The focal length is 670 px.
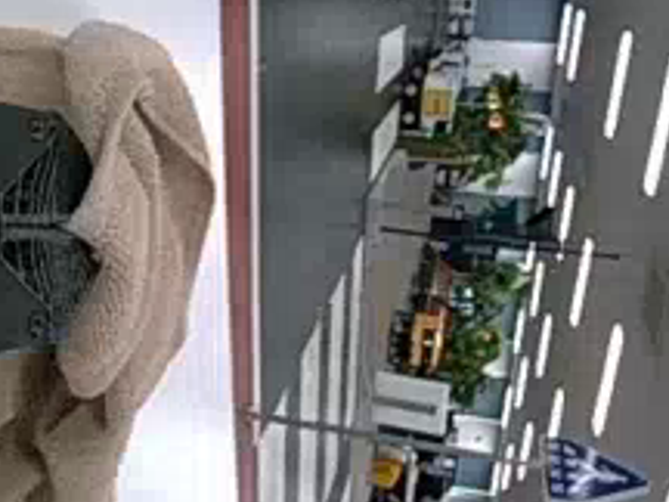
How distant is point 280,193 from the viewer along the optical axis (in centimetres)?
384.4

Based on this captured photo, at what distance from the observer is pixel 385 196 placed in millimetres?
7614

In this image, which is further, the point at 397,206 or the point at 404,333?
the point at 404,333

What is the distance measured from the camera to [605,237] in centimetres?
802.3

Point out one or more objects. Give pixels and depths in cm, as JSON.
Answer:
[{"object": "triangular road sign", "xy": [583, 472], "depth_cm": 325.0}]

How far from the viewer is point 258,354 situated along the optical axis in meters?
3.779

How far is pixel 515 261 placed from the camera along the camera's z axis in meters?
13.486

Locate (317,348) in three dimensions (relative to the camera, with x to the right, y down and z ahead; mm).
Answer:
(-133, 754, 5245)

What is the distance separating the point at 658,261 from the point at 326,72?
336.4 cm

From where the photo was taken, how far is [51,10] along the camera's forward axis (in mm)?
367

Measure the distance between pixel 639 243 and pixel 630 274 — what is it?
0.372 m

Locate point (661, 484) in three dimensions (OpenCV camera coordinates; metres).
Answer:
(2.475, 1.771, 5.137)

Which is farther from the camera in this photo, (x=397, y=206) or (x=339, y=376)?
(x=397, y=206)

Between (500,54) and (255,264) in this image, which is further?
(500,54)

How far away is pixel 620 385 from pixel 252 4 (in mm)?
5330

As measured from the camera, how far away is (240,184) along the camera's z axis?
3141 mm

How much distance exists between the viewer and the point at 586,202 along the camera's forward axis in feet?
30.854

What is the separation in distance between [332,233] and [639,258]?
122.58 inches
